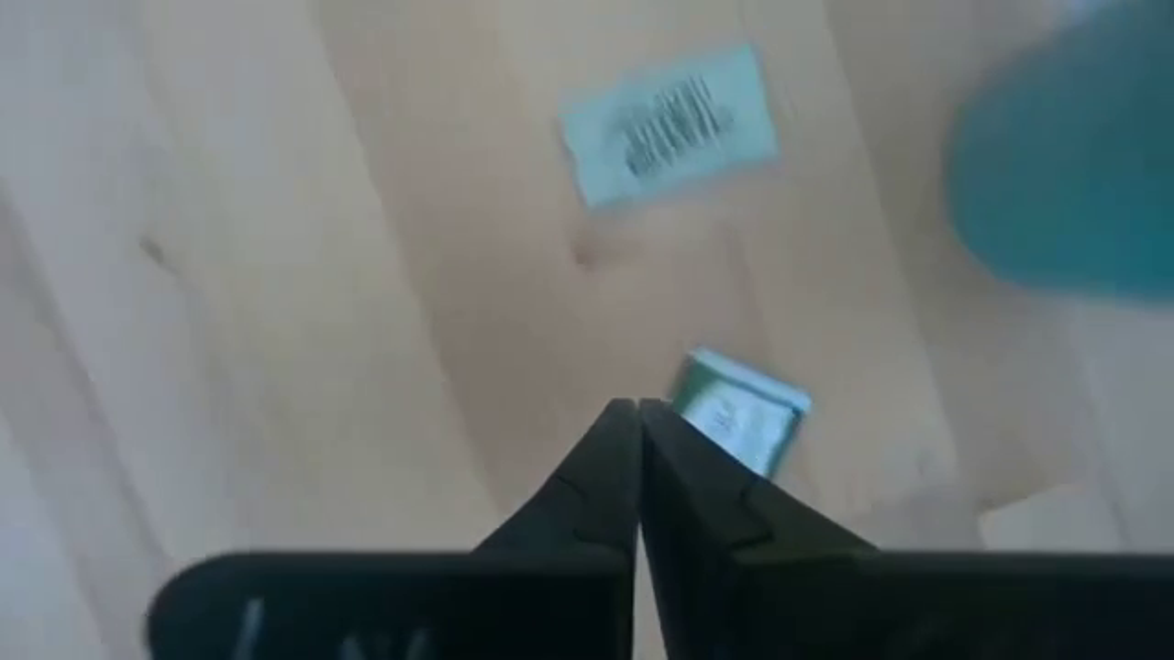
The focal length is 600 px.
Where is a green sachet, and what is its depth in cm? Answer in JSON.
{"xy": [738, 413], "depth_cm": 17.9}
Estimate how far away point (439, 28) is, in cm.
16.9
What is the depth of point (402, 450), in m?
0.174
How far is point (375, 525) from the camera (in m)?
0.175
